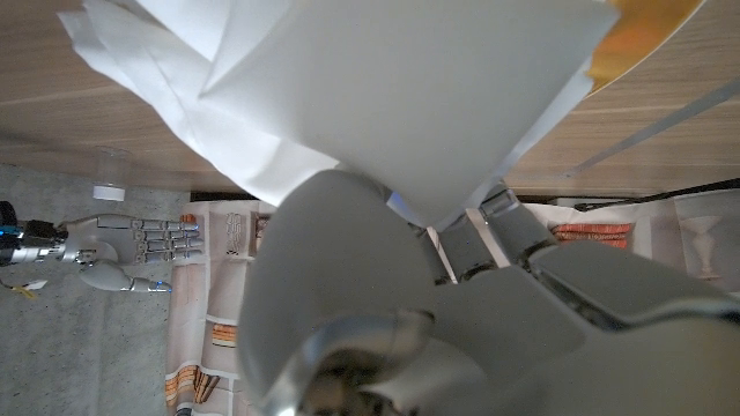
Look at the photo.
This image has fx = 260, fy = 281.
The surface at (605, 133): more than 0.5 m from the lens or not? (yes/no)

No.

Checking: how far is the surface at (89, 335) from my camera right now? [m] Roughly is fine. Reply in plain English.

The camera sees the surface at (89, 335) at a depth of 0.81 m.

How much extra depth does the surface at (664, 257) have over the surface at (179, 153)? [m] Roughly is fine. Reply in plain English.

Measured from the camera, the surface at (664, 257) sits behind the surface at (179, 153) by 0.12 m.

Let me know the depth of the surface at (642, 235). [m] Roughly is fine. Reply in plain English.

The distance from the camera to the surface at (642, 235) is 0.57 m.

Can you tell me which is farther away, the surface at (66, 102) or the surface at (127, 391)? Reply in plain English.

Depth comparison of the surface at (66, 102) and the surface at (127, 391): the farther is the surface at (127, 391).

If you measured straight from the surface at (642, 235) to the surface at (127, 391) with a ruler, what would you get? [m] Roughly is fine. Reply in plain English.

The distance separating the surface at (642, 235) and the surface at (127, 391) is roughly 1.60 m.

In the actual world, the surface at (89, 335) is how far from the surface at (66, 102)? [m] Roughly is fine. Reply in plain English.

The vector from the surface at (89, 335) to the surface at (66, 102) has a length of 0.92 m.

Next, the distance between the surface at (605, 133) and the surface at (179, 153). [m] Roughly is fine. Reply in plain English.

The distance separating the surface at (605, 133) and the surface at (179, 153) is roughly 0.58 m.

